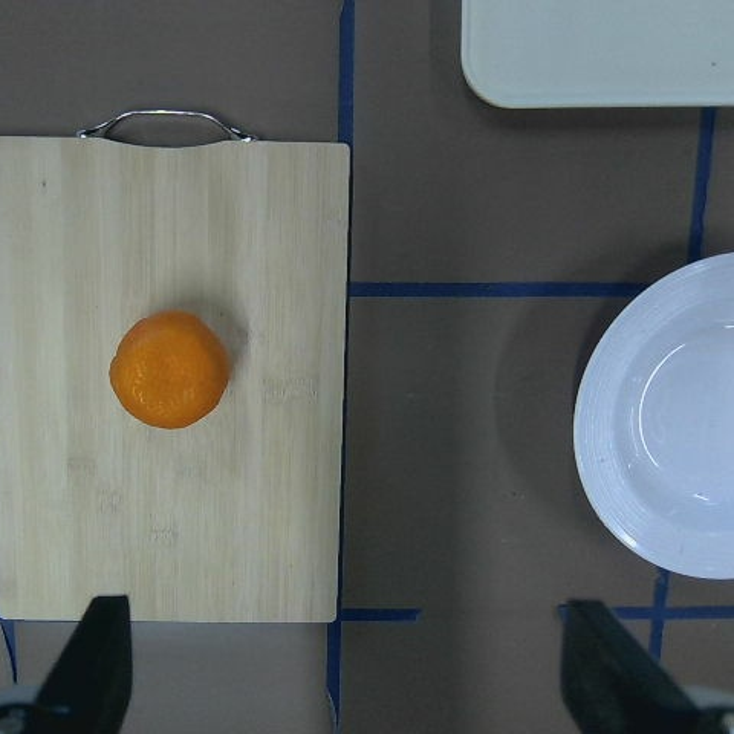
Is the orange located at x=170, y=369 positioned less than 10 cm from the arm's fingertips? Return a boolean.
False
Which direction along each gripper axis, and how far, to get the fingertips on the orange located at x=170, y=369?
Left: 8.2 cm / up: 2.8 cm / forward: 26.4 cm
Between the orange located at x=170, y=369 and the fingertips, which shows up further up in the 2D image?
The orange located at x=170, y=369
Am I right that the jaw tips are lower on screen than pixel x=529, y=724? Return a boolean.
False
